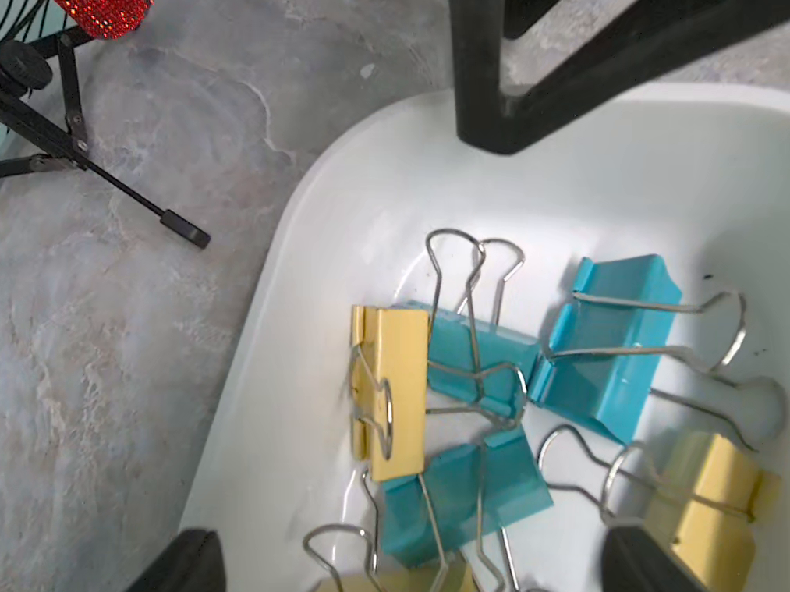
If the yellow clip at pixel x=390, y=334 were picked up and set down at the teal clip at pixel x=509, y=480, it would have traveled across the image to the right.
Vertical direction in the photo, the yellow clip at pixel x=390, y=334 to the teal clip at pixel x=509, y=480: down.
